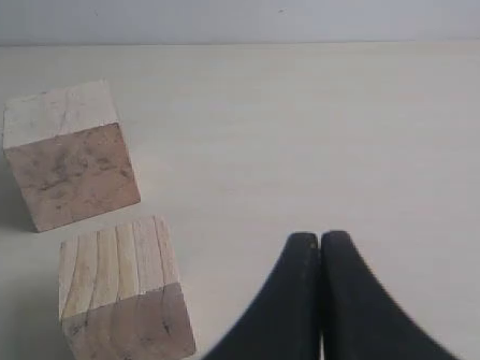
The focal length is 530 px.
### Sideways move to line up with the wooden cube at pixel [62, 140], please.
16.8 cm to the left

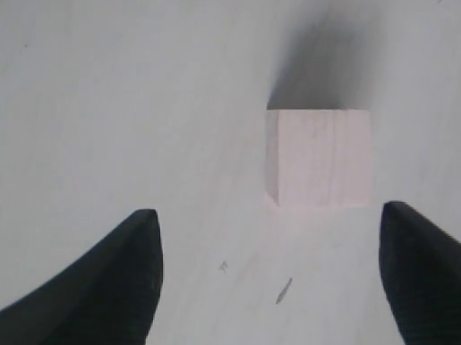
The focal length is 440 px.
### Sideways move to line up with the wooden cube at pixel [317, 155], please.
2.1 cm to the right

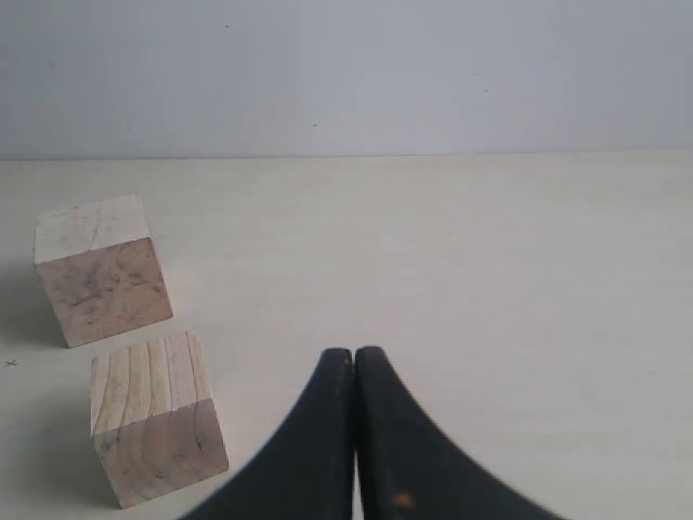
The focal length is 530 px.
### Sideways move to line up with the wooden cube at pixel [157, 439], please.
9.8 cm to the left

